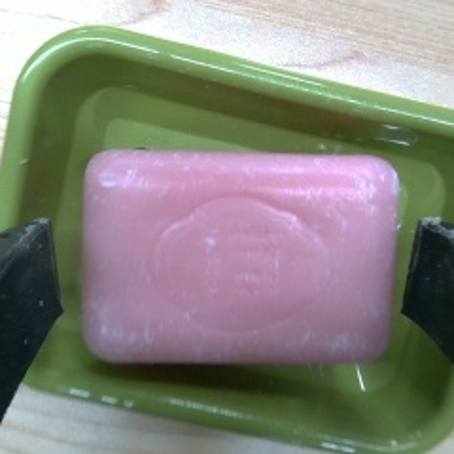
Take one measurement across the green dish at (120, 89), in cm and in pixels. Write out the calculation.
Actual size ≈ 8.8 cm
Opposite edges: (205, 422), (288, 72)
Apparent size = √((288 - 205)² + (422 - 72)²) = 360 px
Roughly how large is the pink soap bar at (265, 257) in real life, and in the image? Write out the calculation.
Actual size ≈ 6.4 cm
Opposite edges: (84, 257), (394, 257)
Apparent size = 394 - 84 = 310 px
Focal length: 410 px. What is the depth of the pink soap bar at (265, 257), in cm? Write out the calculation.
Depth = focal length · actual size / apparent size = 410 · 6.4 / 310 = 8.5 cm
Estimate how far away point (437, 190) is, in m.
0.119
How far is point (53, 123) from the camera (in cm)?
10.2
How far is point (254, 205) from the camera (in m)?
0.082
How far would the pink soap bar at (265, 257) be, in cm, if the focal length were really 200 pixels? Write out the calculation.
Depth = focal length · actual size / apparent size = 200 · 6.4 / 310 = 4.1 cm
